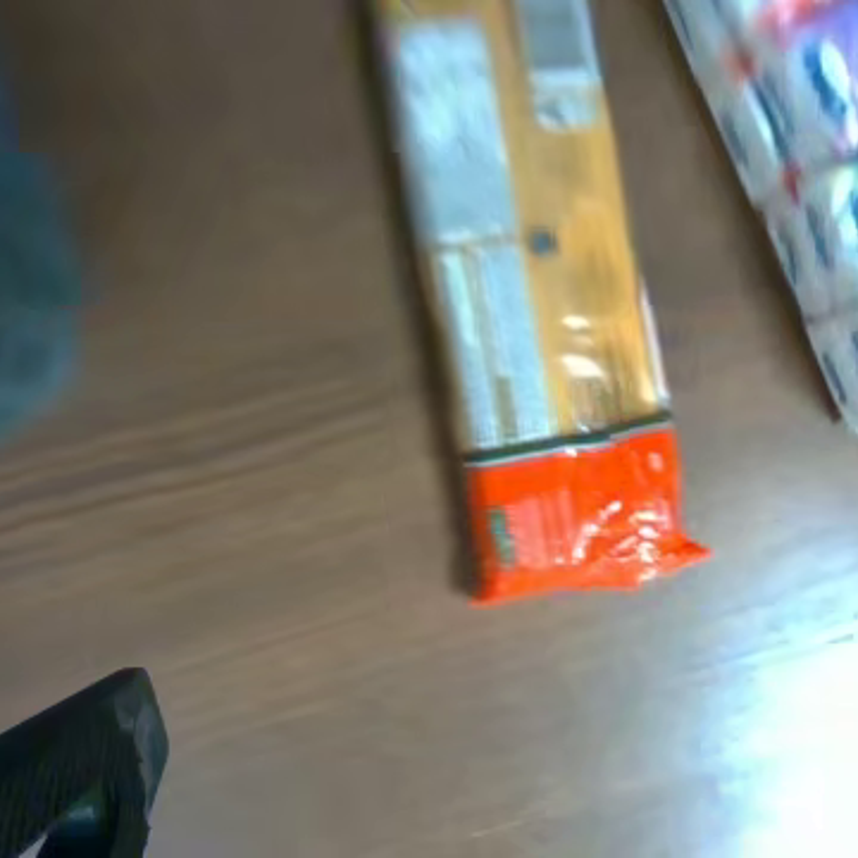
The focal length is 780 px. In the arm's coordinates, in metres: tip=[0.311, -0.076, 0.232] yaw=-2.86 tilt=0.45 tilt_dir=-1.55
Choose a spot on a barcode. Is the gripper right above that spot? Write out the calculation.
Barcode: at (556, 70)
Spot straight below the gripper: (484, 519)
Offset right in the picture ≈ 0.026 m
Offset up in the picture ≈ 0.174 m
Picture right, in the arm's axes = (cos(yaw), sin(yaw)) = (cos(-2.86), sin(-2.86)) = (-0.961, -0.278)
Picture up, in the arm's axes = (-sin(yaw), cos(yaw)) = (0.278, -0.961)
Move = offset right × picture right + offset up × picture up = 0.026 × (-0.961, -0.278) + 0.174 × (0.278, -0.961) = (0.023, -0.174) m
New position = tip + move = (0.311, -0.076) + (0.023, -0.174) = (0.334, -0.250) m
Length of the move = √(0.023² + (-0.174)²) = 0.176 m
Lined up (within 0.02 m)? 0.176 ≥ 0.02, so no
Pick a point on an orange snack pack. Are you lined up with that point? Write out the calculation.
Orange snack pack: at (501, 122)
Spot straight below the gripper: (484, 519)
Offset right in the picture ≈ 0.005 m
Offset up in the picture ≈ 0.151 m
Picture right, in the arm's axes = (cos(yaw), sin(yaw)) = (cos(-2.86), sin(-2.86)) = (-0.961, -0.278)
Picture up, in the arm's axes = (-sin(yaw), cos(yaw)) = (0.278, -0.961)
Move = offset right × picture right + offset up × picture up = 0.005 × (-0.961, -0.278) + 0.151 × (0.278, -0.961) = (0.037, -0.147) m
New position = tip + move = (0.311, -0.076) + (0.037, -0.147) = (0.348, -0.223) m
Length of the move = √(0.037² + (-0.147)²) = 0.152 m
Lined up (within 0.02 m)? 0.152 ≥ 0.02, so no
